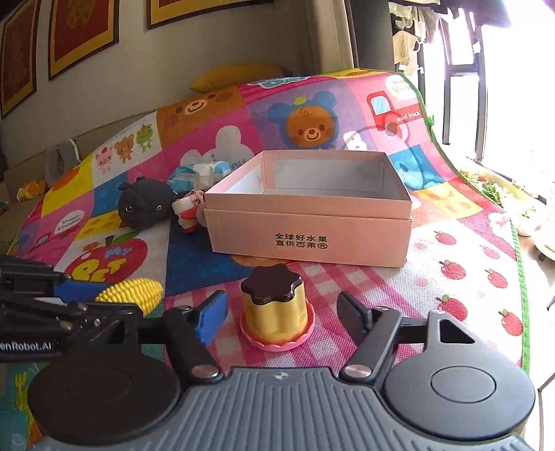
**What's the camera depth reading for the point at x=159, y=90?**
110.0 centimeters

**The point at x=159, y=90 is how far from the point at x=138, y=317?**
141.1 centimeters

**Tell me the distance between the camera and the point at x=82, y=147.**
105.4 centimeters

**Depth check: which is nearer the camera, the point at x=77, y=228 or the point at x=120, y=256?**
the point at x=120, y=256

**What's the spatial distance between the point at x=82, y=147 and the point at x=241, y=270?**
142.1 centimeters

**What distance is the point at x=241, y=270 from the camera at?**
24.6 centimeters

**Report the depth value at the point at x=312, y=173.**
39.8 centimeters

